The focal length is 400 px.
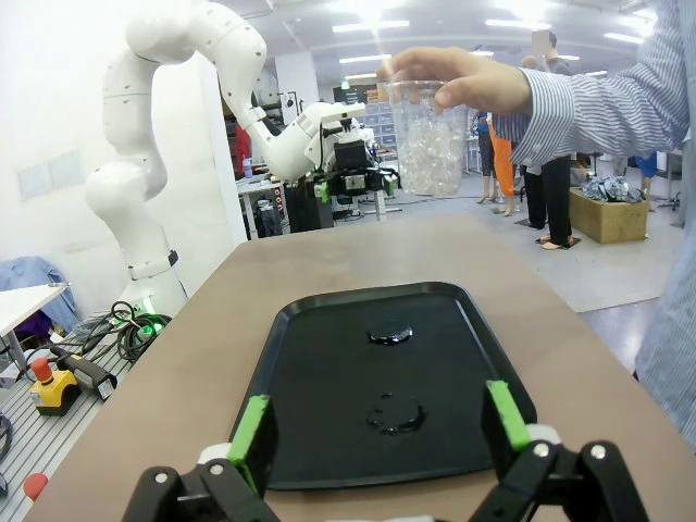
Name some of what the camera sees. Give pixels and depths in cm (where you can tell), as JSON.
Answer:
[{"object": "iced cup", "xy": [427, 135]}, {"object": "black tray", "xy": [325, 358], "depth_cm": 43.4}]

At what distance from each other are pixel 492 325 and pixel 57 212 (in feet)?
7.934

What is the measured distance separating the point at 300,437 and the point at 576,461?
0.266m

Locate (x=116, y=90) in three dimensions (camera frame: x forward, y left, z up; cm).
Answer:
(66.1, 45.9, 37.4)

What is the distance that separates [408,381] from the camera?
370 millimetres

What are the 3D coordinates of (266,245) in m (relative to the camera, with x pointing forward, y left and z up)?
(0.943, 0.179, 0.068)

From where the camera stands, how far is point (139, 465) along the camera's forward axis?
0.983ft

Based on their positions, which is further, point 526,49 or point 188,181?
point 526,49

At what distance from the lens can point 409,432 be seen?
0.999 ft

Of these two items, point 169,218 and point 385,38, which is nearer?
point 169,218

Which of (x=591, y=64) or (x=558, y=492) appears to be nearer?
(x=558, y=492)

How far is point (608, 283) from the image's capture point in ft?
7.454

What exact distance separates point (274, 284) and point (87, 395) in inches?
16.73

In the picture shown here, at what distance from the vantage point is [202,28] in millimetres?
619

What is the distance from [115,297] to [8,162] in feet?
3.880

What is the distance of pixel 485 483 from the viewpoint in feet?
0.788

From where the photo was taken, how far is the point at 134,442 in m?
0.332

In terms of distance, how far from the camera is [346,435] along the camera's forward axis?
1.030 feet
